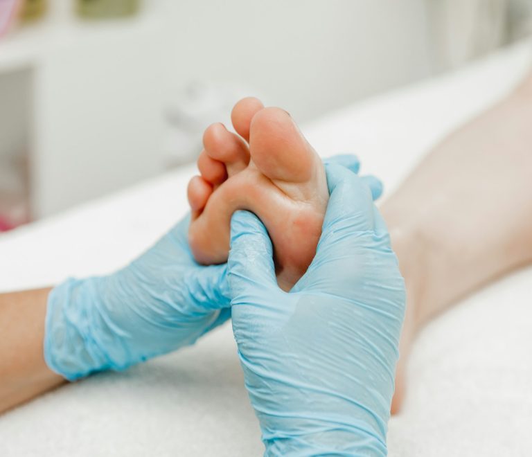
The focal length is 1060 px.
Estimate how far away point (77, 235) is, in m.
0.870
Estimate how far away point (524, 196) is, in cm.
80.3
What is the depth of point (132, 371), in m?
0.699
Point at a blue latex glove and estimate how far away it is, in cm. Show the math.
Pixel: (141, 307)
Endpoints: (47, 356), (379, 182)
Size in pixels = √((379 - 47)² + (356 - 182)²) = 375 px
True size ≈ 23.5 cm
Depth = focal length × true size / size in pixels = 1060 × 23.5 / 375 = 66.4 cm
